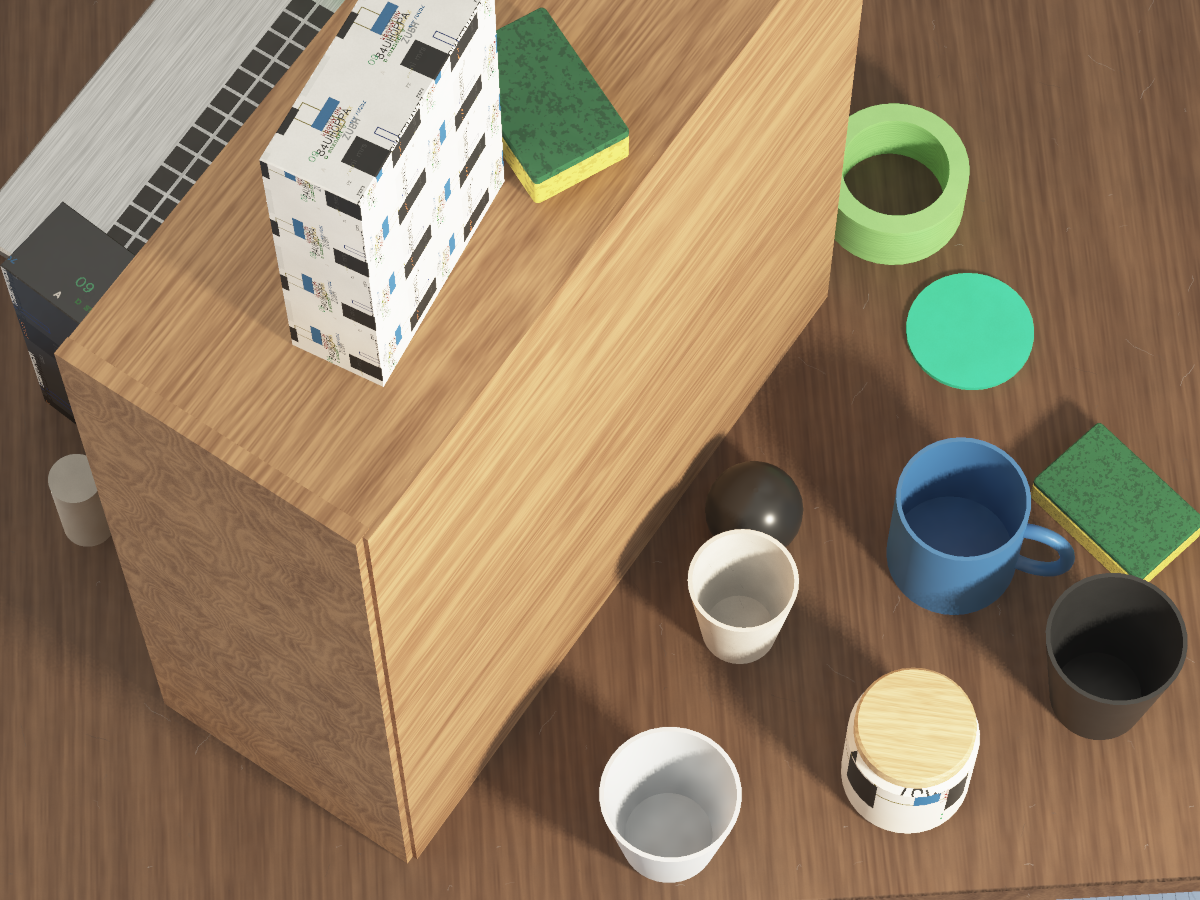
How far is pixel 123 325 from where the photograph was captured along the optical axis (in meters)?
1.997

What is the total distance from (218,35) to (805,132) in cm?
57.0

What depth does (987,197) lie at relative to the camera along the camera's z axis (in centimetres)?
264.1

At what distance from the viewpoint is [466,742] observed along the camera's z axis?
2.383m

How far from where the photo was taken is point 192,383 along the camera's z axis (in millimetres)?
1983

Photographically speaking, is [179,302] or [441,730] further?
[441,730]

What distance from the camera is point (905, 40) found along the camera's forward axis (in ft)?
8.842

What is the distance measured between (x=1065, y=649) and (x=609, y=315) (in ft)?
1.664

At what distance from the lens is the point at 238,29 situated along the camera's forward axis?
2686 millimetres

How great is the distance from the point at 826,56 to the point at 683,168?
19.0 cm

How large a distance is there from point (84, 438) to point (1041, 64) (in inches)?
35.44

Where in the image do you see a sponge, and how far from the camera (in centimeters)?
[552, 109], 201.9 centimeters

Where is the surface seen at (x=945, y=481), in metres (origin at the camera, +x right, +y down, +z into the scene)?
(0.236, 0.021, 2.517)

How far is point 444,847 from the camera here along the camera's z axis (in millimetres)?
2442

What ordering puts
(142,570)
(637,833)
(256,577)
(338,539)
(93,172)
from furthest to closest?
1. (93,172)
2. (637,833)
3. (142,570)
4. (256,577)
5. (338,539)

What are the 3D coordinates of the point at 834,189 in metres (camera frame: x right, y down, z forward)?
(0.156, -0.173, 2.449)

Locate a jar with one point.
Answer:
(910, 750)

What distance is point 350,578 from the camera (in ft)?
6.552

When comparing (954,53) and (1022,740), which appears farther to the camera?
(954,53)
